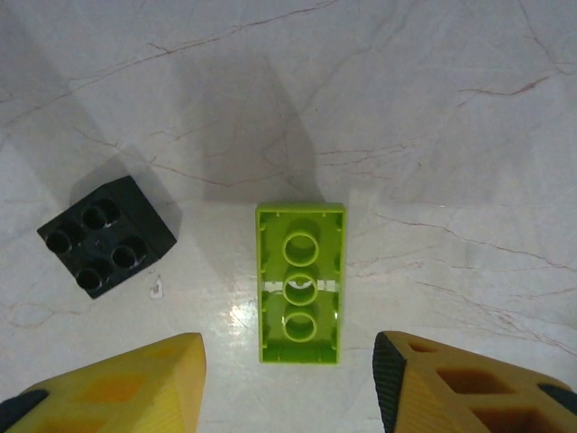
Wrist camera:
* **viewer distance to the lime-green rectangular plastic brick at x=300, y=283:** 13.5 cm
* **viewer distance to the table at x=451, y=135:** 12.7 cm
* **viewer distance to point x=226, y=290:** 14.8 cm
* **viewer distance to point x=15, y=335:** 15.7 cm
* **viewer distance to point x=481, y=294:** 14.4 cm
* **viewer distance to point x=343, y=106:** 12.6 cm
